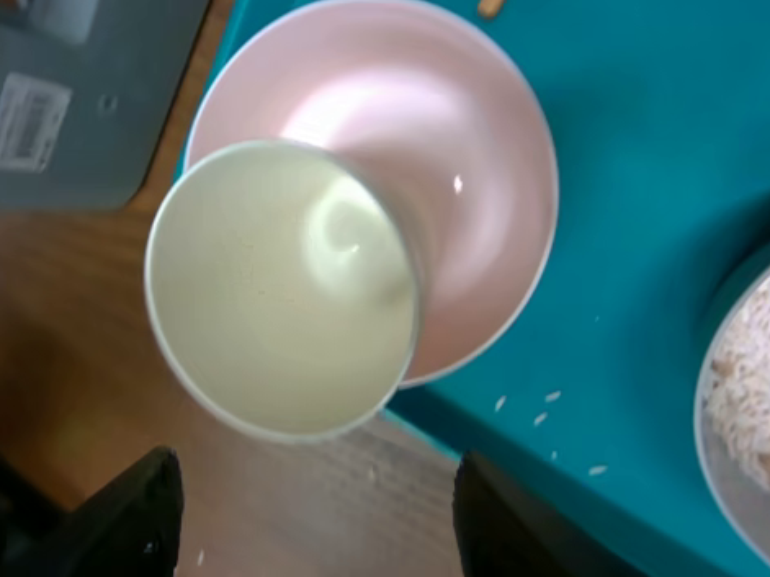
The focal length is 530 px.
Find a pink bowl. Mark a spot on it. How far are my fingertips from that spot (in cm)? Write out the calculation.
Where the fingertips would meet: pixel (314, 477), depth ≈ 9.5 cm
Pink bowl: pixel (370, 79), depth ≈ 16.3 cm
Forward = object depth - fingertip depth = 16.3 - 9.5 = 6.8 cm
Right of the fingertips ≈ 1.7 cm
Down from the fingertips ≈ -9.7 cm
Distance = √(forward² + right² + down²) = √(6.8² + 1.7² + (-9.7)²) = 12.0 cm
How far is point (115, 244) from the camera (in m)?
0.265
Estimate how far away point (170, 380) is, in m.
0.269
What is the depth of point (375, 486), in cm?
23.7
